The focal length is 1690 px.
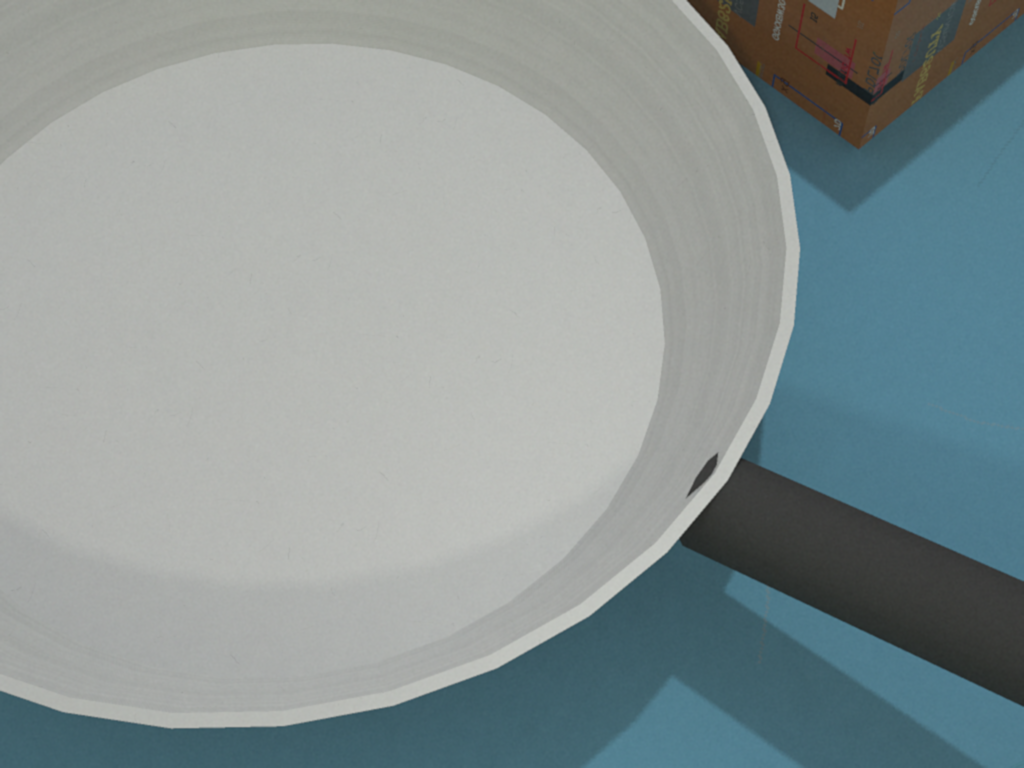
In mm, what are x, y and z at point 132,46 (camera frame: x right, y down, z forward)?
(-102, -91, 454)

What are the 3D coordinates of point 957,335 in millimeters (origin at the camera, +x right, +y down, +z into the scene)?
(110, -12, 417)

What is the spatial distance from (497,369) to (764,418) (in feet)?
0.21

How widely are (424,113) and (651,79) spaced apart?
0.06 meters

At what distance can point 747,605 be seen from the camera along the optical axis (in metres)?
0.38

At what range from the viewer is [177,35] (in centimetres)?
45.7

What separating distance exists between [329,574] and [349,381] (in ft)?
0.17

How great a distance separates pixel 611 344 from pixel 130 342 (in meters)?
0.12

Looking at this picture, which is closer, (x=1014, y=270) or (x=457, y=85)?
(x=1014, y=270)

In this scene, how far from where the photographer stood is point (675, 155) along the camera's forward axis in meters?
0.42

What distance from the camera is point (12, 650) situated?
342 mm

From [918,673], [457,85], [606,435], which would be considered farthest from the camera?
[457,85]

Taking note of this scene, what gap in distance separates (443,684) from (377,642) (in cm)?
5.2

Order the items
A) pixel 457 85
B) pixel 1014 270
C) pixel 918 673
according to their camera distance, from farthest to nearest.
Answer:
pixel 457 85
pixel 1014 270
pixel 918 673

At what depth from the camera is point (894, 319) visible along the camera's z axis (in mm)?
419

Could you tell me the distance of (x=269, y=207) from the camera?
43.3 cm

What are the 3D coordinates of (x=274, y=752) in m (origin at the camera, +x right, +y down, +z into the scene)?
(-0.051, 0.079, 0.360)

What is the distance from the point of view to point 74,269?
42.3cm

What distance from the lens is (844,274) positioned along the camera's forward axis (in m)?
0.43

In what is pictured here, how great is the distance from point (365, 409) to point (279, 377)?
23mm

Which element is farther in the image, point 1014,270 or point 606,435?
point 1014,270

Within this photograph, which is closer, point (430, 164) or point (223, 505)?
point (223, 505)

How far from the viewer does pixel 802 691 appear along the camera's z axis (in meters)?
0.37
